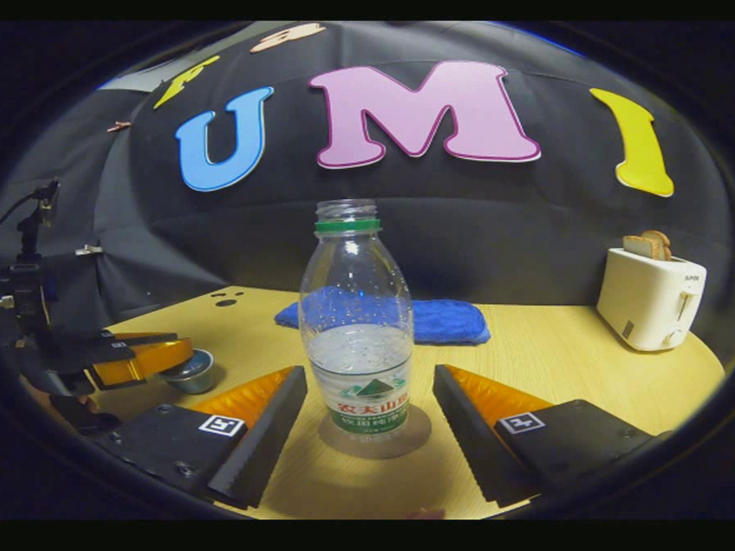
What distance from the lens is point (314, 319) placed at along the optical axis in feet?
0.47

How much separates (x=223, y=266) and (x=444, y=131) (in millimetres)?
645

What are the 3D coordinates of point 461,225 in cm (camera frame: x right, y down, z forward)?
(18.9, -11.8, 51.4)

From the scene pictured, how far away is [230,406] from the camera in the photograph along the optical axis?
0.09 meters

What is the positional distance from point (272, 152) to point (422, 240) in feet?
1.40

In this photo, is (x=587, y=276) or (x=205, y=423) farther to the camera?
(x=587, y=276)

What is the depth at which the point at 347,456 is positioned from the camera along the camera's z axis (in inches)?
6.65

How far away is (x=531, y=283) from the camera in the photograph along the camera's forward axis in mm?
515

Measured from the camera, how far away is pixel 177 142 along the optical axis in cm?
52.2

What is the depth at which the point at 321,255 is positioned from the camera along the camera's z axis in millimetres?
145

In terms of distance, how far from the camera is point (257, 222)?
623 mm

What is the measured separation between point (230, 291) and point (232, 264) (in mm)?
89

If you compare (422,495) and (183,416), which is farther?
(422,495)

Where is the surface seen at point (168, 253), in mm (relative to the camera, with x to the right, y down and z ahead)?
(-541, -81, 586)

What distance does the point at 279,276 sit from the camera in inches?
26.11

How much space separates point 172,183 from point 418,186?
0.63 meters

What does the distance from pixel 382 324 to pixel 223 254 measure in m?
0.64

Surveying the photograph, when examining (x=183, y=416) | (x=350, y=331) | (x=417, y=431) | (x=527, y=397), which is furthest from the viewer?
(x=417, y=431)

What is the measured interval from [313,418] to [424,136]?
0.56 meters

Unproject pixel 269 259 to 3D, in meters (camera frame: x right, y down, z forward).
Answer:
(-0.247, -0.050, 0.650)

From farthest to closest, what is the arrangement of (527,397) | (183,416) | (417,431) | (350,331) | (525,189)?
(525,189)
(417,431)
(350,331)
(527,397)
(183,416)

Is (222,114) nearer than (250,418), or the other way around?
(250,418)

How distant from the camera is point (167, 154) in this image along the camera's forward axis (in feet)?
1.70
